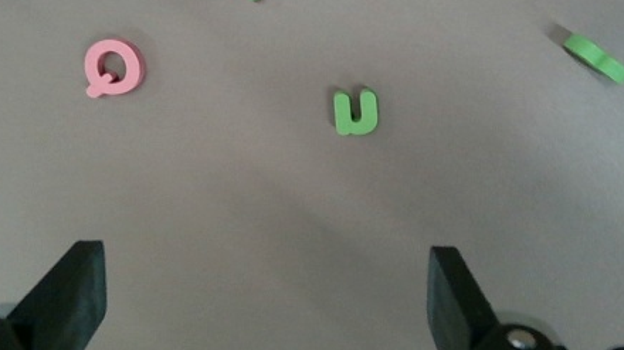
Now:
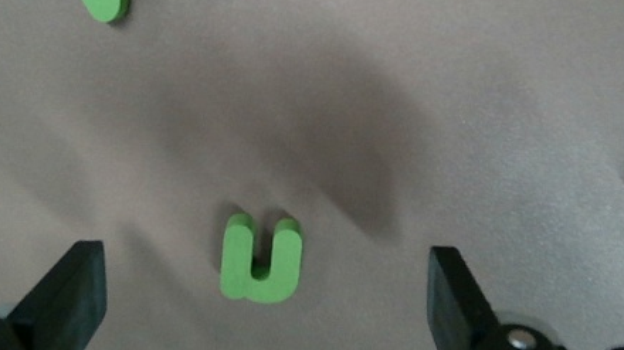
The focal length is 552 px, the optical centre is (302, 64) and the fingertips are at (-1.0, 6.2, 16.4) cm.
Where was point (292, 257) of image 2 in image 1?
[372, 106]
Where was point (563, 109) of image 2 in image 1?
[504, 2]
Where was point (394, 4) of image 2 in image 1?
out of view
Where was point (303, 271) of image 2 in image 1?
[380, 112]
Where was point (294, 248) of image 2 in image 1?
[372, 101]
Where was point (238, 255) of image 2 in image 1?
[343, 110]
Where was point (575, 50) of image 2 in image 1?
out of view
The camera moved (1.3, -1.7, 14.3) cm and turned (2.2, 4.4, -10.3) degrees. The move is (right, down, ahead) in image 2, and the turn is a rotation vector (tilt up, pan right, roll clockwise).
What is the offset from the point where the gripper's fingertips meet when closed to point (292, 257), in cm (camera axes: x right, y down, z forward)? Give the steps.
In image 1: (372, 106)
Lens distortion: small
Without the rotation = (372, 106) rotated by (-2.2, -4.4, 10.3) degrees = (319, 135)
Shift in y = 135 - 257 = -122 px
Pixels from centre = 135 - 64 = 71 px
Depth = (focal length · move down - pixels from centre · move ahead) / shift = (552 · (-1.7) - 71 · 14.3) / (-122) = (-938.4 - 1015.3) / (-122) = -1953.7 / (-122) = 16.0 cm
Right of the camera = (x - centre x) · depth / focal length = (292 - 302) · 16.0 / 552 = -0.3 cm
Down from the camera = (y - centre y) · depth / focal length = (257 - 64) · 16.0 / 552 = 5.6 cm
From the fingertips = (right, down, depth) - fingertips = (-0.3, 5.6, 16.0) - (-1.0, 6.2, 16.4) = (0.7, -0.6, -0.4) cm
Between the fingers? yes
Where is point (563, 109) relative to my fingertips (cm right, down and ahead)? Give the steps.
In image 1: (504, 2)
Lens distortion: small
Without the rotation = (504, 2) rotated by (-2.2, -4.4, 10.3) degrees = (463, 57)
Shift in x = 463 - 563 = -100 px
Pixels from centre = 463 - 302 = 161 px
Depth = (focal length · move right - pixels from centre · move ahead) / shift = (552 · 1.3 - 161 · 14.3) / (-100) = (717.6 - 2302.3) / (-100) = -1584.7 / (-100) = 15.8 cm
Right of the camera = (x - centre x) · depth / focal length = (563 - 302) · 15.8 / 552 = 7.5 cm
Down from the camera = (y - centre y) · depth / focal length = (109 - 64) · 15.8 / 552 = 1.3 cm
From the fingertips = (right, down, depth) - fingertips = (7.5, 1.3, 15.8) - (-1.0, 6.2, 16.4) = (8.5, -4.9, -0.6) cm
Between the fingers? no
